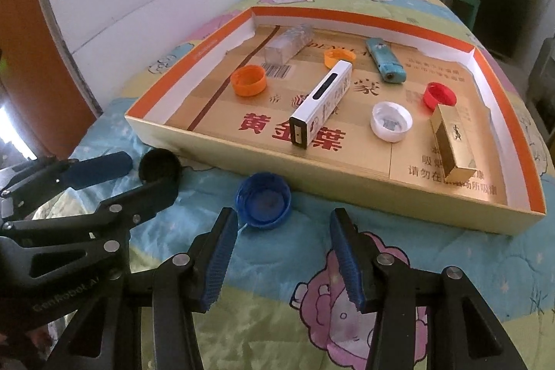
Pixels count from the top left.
Tell me whether the blue lighter needs to go down or up in the image to reach the blue cap located at [263, 198].
down

camera-relative depth of the blue cap located at [263, 198] versus the orange cap located at [247, 79]: farther or closer?
closer

quick one: in the image, would the orange cap located at [247, 79] go down or up to get to the blue cap located at [263, 198]?
down

